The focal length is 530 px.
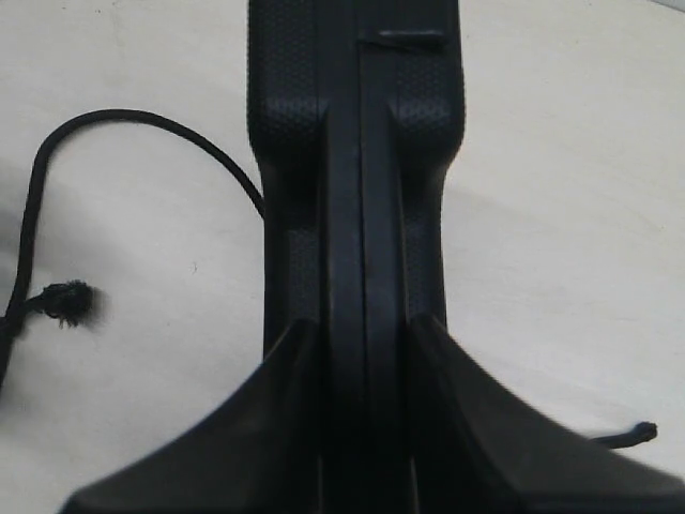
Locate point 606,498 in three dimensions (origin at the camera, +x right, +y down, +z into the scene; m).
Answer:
(0.025, 0.025, 0.051)

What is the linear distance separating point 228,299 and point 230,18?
196mm

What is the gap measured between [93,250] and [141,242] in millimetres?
29

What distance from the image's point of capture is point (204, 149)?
13.64 inches

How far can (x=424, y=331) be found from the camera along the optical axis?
0.11 meters

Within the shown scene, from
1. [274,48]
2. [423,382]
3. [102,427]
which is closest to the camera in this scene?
[423,382]

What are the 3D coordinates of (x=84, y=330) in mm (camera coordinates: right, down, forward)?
(-154, 57, 318)

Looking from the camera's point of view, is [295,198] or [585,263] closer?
[295,198]

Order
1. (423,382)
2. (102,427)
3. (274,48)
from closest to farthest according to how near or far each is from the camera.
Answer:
(423,382), (274,48), (102,427)

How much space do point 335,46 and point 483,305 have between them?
0.24 m

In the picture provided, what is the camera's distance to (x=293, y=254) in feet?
0.46

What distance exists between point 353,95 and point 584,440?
0.09 m

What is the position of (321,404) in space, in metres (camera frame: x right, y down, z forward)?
(-0.004, 0.035, 0.110)

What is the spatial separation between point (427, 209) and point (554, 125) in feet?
0.84

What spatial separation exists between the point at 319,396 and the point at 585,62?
0.35 meters

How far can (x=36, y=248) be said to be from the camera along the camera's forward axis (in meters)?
0.33

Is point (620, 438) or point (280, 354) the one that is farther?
point (620, 438)

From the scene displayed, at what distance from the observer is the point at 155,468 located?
62 mm

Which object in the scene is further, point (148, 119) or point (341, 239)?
point (148, 119)

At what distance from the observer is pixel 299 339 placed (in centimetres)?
10.5

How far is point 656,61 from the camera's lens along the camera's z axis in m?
0.37

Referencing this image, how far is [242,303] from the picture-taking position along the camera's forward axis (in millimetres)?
324

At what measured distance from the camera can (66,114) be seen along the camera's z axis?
351 mm
